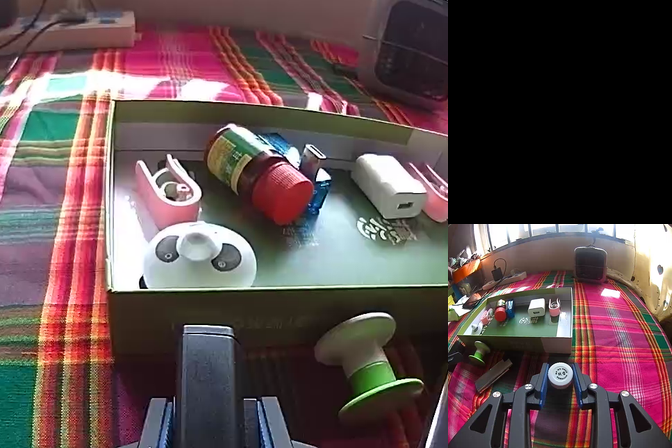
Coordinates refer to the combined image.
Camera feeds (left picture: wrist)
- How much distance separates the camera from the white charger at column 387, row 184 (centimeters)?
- approximately 24 cm
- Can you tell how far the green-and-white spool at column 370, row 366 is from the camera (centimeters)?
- approximately 14 cm
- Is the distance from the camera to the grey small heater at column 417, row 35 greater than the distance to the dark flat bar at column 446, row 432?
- yes
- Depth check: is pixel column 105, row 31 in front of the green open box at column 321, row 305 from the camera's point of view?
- no
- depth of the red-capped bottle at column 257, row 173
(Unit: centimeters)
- approximately 21 cm
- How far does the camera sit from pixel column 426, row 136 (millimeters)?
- approximately 284 mm
